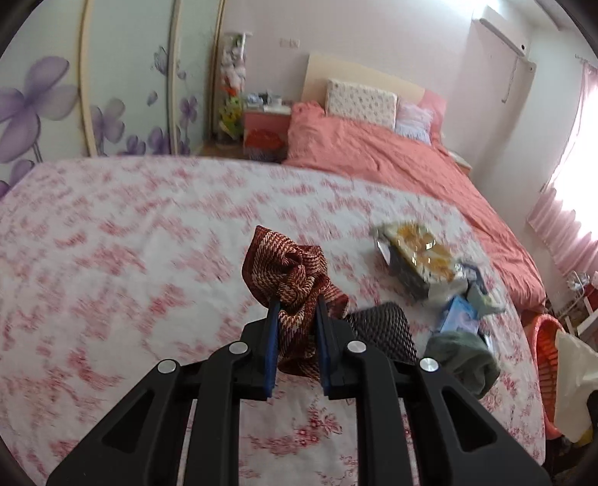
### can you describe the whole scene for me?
a black gripper reaches in from the bottom of the view, with a dark red and tan patterned piece of fabric at its jaws. in front of it is a wide surface covered in white and pink floral fabric, with a small pile of packets and dark cloth items on the right. behind that are a bed with coral bedding, panels with purple flowers on the left, and a bright window with pink curtains on the right.

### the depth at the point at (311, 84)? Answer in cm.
Estimated at 183.6 cm.

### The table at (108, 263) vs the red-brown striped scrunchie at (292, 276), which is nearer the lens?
The red-brown striped scrunchie sits closer.

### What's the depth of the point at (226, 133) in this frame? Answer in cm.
Maybe 209.5 cm.

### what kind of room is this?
it looks like a bedroom.

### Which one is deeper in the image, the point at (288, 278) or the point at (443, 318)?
I'd go with the point at (443, 318).

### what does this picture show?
a black two-jawed gripper is at a bunched-up red-brown patterned cloth item above a floral-covered surface, with a bedroom behind it.

